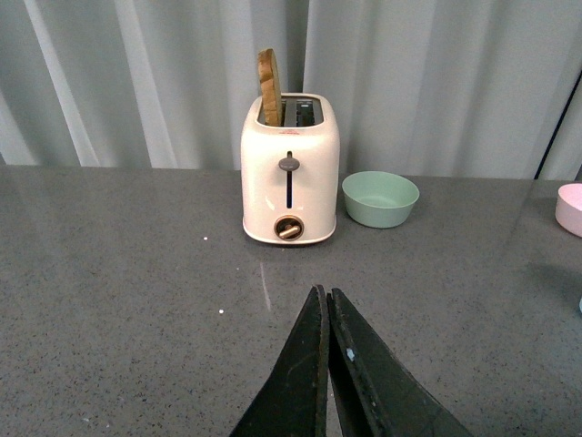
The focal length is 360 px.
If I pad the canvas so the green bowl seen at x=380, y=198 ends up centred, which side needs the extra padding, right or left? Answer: right
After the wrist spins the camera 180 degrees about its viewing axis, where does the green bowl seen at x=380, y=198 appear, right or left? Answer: left
